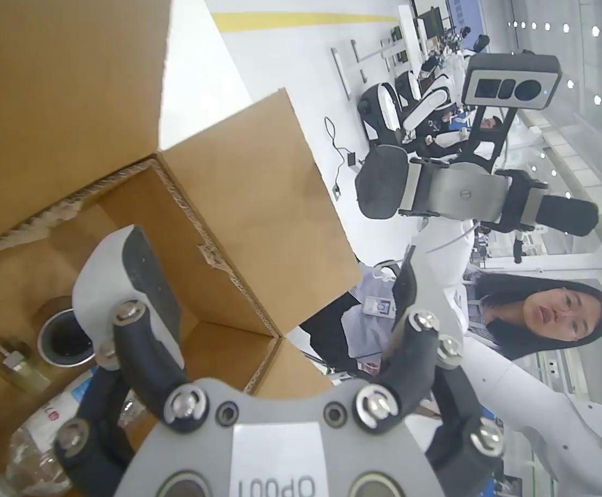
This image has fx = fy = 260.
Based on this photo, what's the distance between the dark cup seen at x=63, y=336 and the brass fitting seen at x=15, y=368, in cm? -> approximately 6.3 centimeters
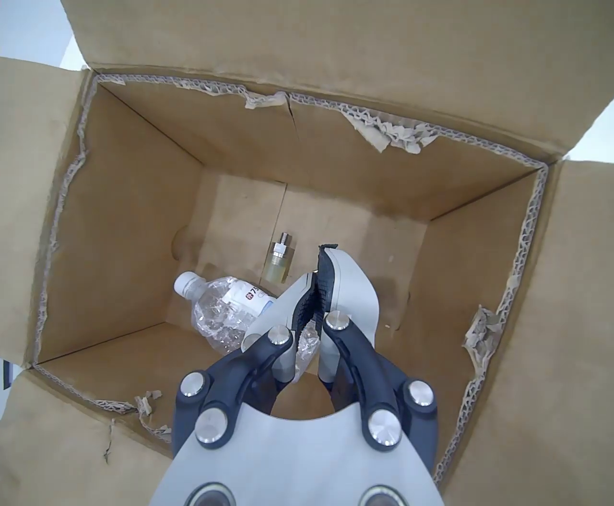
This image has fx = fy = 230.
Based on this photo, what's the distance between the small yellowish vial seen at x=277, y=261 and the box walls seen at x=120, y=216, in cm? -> approximately 16.0 centimeters
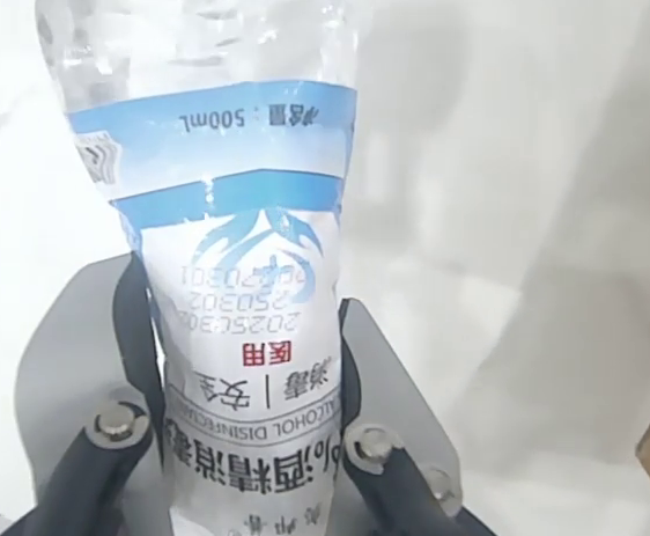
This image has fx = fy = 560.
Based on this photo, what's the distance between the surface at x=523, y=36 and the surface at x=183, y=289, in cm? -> approximately 16.1 centimeters
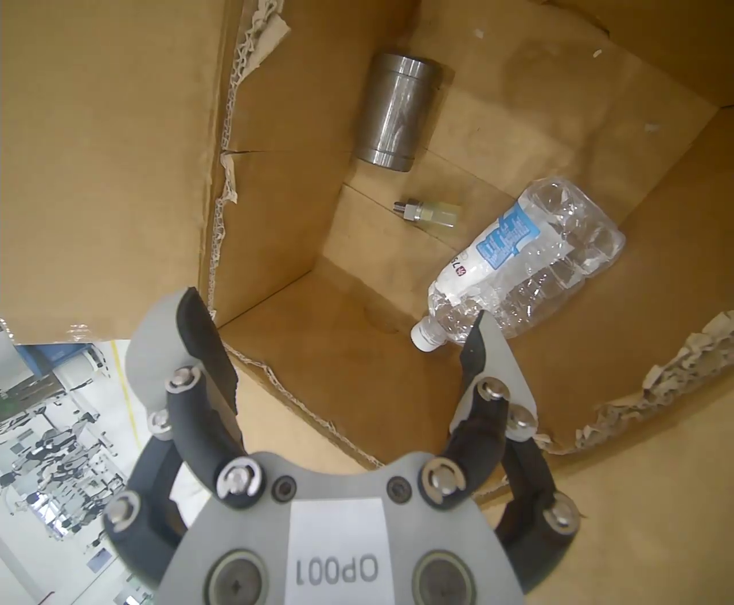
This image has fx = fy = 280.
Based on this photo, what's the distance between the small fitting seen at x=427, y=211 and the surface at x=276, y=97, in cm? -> approximately 15.0 centimeters
